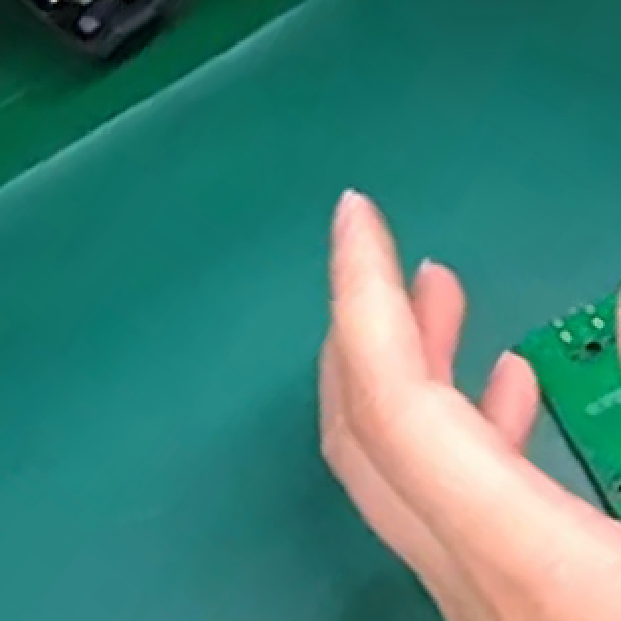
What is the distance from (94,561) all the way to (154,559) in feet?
0.048

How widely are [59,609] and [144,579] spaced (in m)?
0.021

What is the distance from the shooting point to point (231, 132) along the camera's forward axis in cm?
36.2

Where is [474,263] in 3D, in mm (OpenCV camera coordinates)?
(44, -12, 352)

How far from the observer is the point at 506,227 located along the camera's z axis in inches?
14.01

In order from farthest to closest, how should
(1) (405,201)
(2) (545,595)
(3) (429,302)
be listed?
1. (1) (405,201)
2. (3) (429,302)
3. (2) (545,595)

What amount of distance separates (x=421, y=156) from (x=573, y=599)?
18.6 cm

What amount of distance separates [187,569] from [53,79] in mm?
156

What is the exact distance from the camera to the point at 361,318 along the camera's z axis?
0.225 m

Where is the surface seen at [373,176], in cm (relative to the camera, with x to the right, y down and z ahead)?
(1.7, -3.7, 36.1)

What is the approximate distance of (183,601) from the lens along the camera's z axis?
312 millimetres

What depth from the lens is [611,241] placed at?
1.157 feet

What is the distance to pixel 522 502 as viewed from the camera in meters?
0.205

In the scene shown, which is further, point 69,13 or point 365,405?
point 69,13

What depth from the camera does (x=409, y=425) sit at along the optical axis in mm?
213

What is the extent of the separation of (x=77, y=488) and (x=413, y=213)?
0.116 m

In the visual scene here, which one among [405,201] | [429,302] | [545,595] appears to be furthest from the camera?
[405,201]

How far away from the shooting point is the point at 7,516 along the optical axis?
32.0 cm

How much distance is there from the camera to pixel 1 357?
1.107 ft

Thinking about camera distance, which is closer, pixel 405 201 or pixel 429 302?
pixel 429 302

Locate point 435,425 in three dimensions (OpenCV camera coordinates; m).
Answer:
(0.020, 0.019, 0.212)
